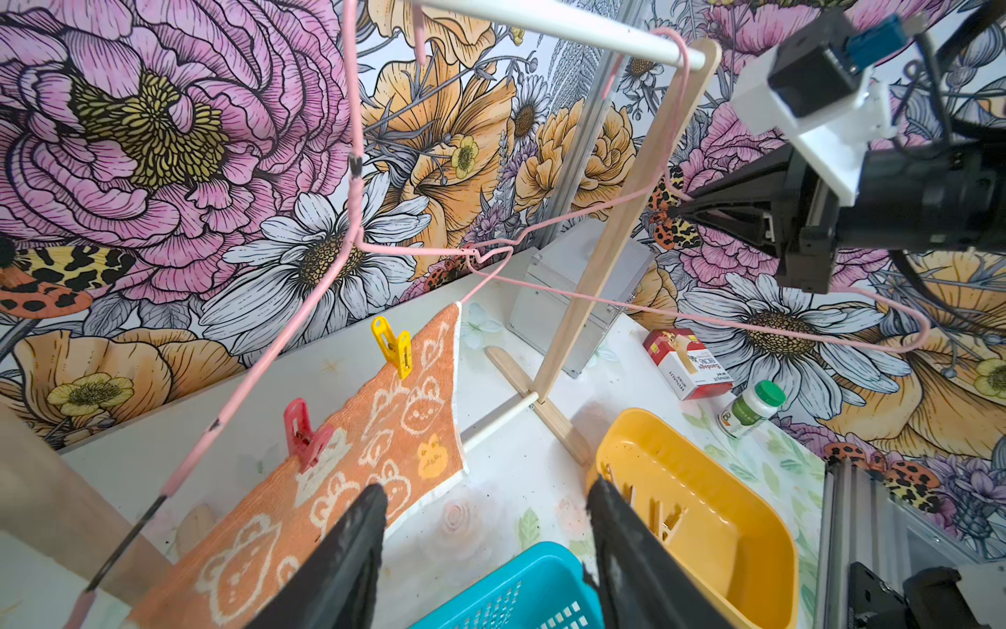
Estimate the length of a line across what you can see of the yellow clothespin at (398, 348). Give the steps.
Actual size ≈ 4.7 cm
Edge pixels: (382, 317), (410, 372)
Size in pixels = √((410 − 382)² + (372 − 317)²) = 62 px
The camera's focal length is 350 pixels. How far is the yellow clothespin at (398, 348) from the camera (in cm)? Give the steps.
Depth = focal length × actual size / size in pixels = 350 × 4.7 / 62 = 26.5 cm
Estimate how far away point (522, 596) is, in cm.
33.9
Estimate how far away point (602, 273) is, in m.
0.40
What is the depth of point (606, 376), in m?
0.65
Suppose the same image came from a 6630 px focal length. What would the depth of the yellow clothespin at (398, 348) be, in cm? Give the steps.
Depth = focal length × actual size / size in pixels = 6630 × 4.7 / 62 = 502.6 cm
